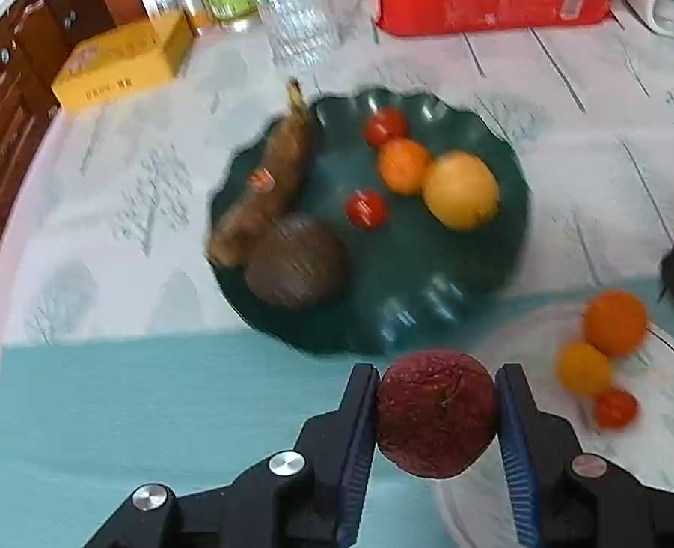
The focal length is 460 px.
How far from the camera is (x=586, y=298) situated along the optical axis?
0.945ft

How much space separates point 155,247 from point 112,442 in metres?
0.164

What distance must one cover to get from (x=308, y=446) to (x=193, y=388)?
0.805 ft

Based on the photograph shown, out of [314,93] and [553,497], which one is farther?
[314,93]

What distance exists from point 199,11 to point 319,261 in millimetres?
451

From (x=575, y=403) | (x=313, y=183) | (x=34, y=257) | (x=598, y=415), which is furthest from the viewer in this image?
(x=34, y=257)

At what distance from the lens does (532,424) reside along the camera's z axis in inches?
3.37

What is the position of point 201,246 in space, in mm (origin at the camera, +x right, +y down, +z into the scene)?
(-112, -21, 367)

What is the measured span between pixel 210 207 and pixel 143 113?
222 millimetres

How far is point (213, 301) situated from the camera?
13.40 inches

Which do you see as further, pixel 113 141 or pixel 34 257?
pixel 113 141

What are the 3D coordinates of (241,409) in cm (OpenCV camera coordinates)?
(-6.6, 9.0, 29.7)

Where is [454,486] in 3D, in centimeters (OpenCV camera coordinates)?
(6.6, 12.9, 25.0)

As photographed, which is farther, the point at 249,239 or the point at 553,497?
the point at 249,239

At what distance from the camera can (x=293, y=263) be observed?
0.276 m

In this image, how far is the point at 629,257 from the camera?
0.968 ft

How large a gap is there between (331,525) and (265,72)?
1.583 ft

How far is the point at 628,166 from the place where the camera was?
0.333 meters

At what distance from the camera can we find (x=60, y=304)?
1.214 ft

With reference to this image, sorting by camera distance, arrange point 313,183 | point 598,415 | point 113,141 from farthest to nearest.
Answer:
point 113,141 > point 313,183 > point 598,415

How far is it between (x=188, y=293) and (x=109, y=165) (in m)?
0.207

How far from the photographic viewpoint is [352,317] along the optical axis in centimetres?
30.7

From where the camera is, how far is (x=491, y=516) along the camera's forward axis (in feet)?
0.776
